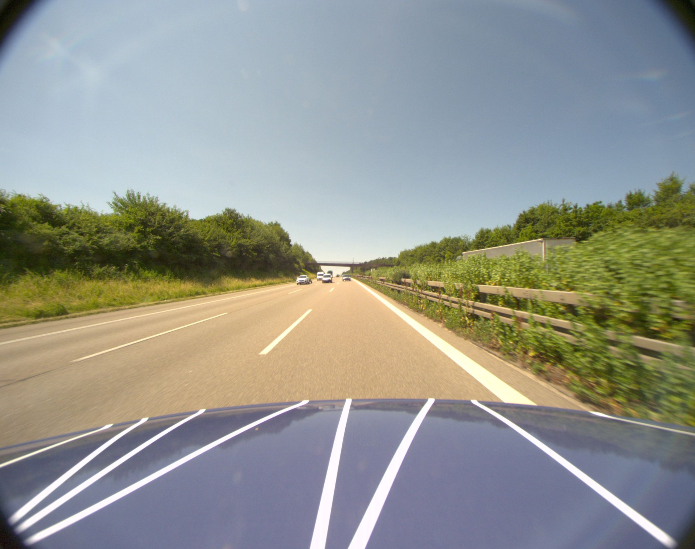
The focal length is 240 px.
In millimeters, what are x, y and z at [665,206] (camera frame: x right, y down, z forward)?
(29029, -6474, 22337)

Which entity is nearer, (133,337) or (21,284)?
(133,337)

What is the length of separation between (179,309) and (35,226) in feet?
38.9

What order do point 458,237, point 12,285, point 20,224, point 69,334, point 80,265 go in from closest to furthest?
point 69,334 → point 12,285 → point 20,224 → point 80,265 → point 458,237

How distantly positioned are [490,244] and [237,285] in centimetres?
4632

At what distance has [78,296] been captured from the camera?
1477 cm

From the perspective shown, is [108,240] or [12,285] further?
[108,240]

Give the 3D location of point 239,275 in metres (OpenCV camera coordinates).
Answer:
(-18.91, -0.24, 42.31)

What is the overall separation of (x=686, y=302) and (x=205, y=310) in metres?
15.8

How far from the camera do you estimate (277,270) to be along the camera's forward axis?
2686 inches

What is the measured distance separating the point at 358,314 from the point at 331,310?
1728 mm

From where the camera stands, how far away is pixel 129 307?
1618 cm

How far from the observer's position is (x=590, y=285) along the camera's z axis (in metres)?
3.25

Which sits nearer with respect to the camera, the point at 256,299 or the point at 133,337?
the point at 133,337

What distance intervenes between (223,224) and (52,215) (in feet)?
93.7

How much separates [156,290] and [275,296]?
986 centimetres

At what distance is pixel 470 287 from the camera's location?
674 centimetres

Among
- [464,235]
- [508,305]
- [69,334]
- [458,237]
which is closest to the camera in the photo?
[508,305]

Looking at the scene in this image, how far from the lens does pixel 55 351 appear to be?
6.19m

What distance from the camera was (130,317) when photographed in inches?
458

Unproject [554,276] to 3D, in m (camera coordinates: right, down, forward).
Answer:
(3.55, -0.01, 4.21)

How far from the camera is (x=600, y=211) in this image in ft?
92.3

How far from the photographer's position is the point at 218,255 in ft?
125
